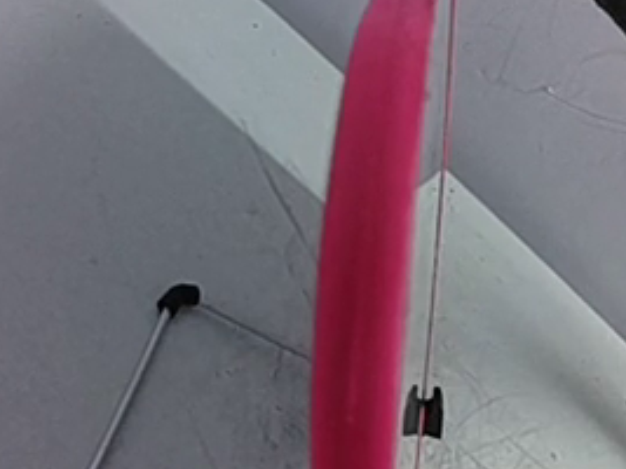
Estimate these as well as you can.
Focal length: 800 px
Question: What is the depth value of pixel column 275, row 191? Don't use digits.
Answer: fifty-three centimetres

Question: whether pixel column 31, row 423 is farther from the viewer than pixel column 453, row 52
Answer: nope

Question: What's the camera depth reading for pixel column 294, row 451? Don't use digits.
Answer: forty centimetres

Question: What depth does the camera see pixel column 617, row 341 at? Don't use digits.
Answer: seventy-one centimetres

